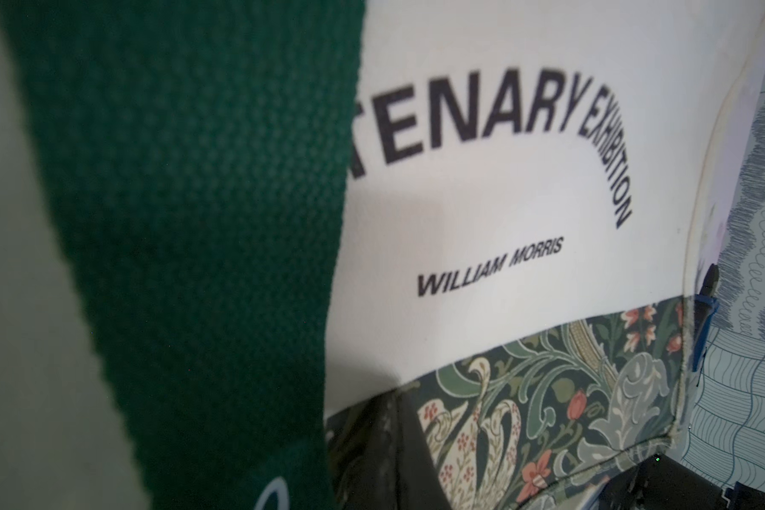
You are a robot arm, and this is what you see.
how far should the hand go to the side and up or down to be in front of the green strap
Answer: That's 3.1 centimeters left and 6.3 centimeters up.
